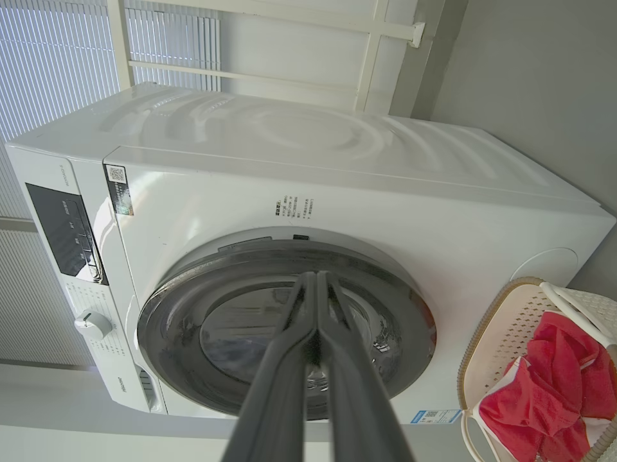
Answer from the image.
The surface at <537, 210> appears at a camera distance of 436 mm.
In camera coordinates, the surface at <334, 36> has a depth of 1217 mm.
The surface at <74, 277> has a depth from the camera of 493 mm.
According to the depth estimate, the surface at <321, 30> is 1206 mm from the camera.
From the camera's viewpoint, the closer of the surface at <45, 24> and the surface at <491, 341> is the surface at <491, 341>.
